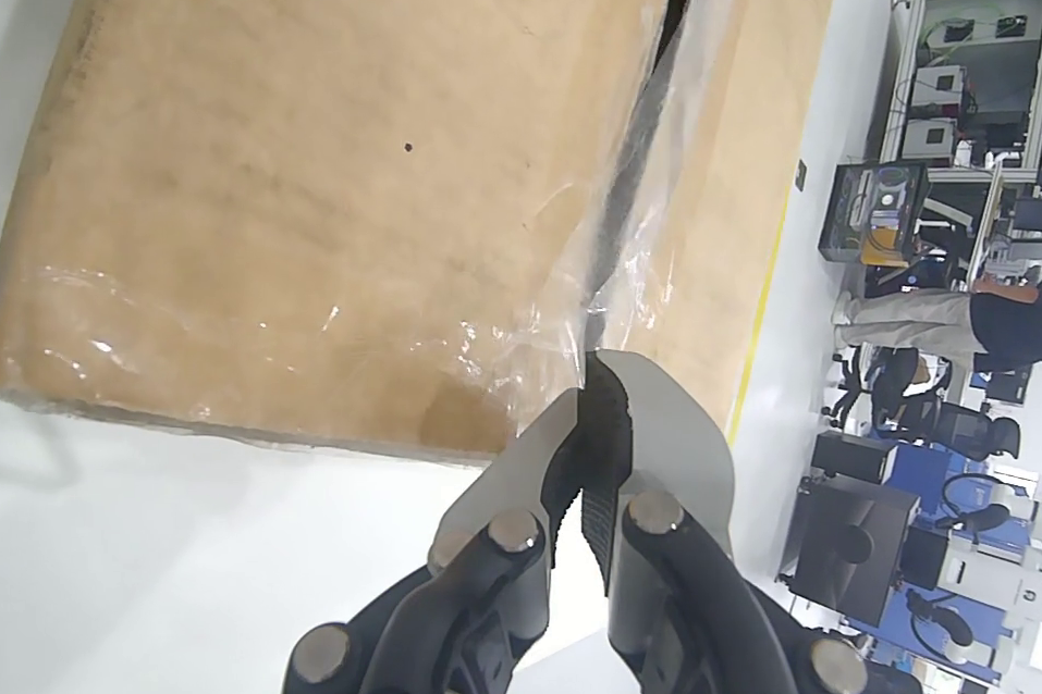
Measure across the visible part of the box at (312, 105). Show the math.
Actual size ≈ 12.4 cm
Edge pixels: (62, 38), (609, 185)
Apparent size = √((609 − 62)² + (185 − 38)²) = 566 px
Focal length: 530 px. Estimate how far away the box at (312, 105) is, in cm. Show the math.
Distance = focal length × actual size ÷ apparent size = 530 × 12.4 ÷ 566 = 11.6 cm
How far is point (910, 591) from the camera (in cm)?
325.0
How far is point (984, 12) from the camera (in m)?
2.743
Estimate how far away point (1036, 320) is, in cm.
250.4
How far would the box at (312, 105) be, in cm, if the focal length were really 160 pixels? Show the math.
Distance = focal length × actual size ÷ apparent size = 160 × 12.4 ÷ 566 = 3.5 cm
